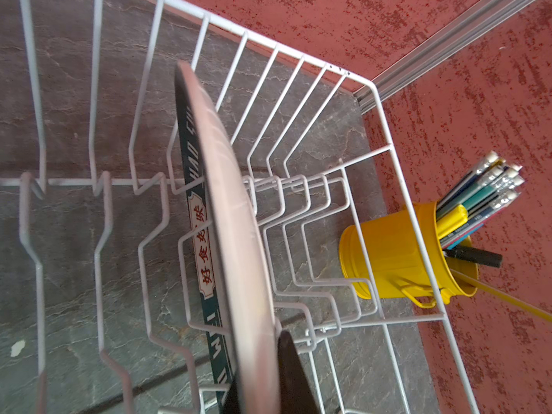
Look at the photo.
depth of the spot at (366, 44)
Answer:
418 mm.
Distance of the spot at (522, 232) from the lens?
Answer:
379 mm.
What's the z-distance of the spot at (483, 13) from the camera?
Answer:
388 mm.
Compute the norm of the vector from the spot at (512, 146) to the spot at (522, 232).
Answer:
115 mm.
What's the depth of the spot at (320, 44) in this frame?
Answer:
396 mm.
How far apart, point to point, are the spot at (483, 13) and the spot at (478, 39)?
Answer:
36 mm.
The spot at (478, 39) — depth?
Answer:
414 mm.
